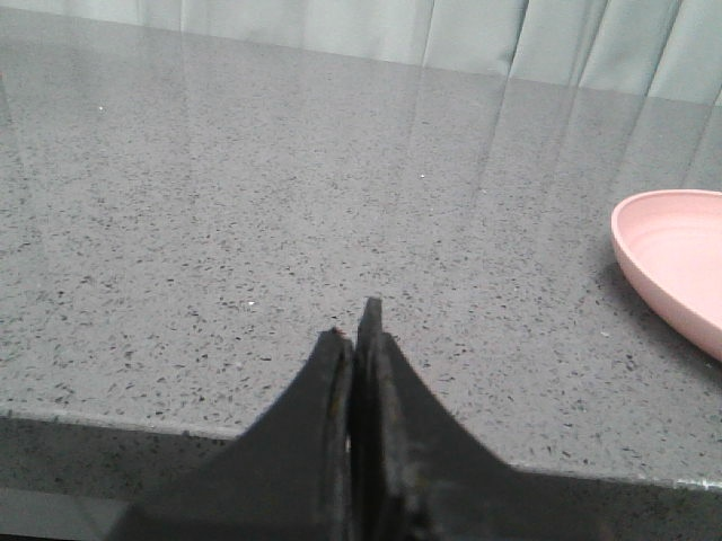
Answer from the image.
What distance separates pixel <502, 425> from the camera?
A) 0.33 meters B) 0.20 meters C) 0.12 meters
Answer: B
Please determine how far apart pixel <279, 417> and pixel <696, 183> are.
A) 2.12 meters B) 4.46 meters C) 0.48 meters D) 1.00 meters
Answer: C
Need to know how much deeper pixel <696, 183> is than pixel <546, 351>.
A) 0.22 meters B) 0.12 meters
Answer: A
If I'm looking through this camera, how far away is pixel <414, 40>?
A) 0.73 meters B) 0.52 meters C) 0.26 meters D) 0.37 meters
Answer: A
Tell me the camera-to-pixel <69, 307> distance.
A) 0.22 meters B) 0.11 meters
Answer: A
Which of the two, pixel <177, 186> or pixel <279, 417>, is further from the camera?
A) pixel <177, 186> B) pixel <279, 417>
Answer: A
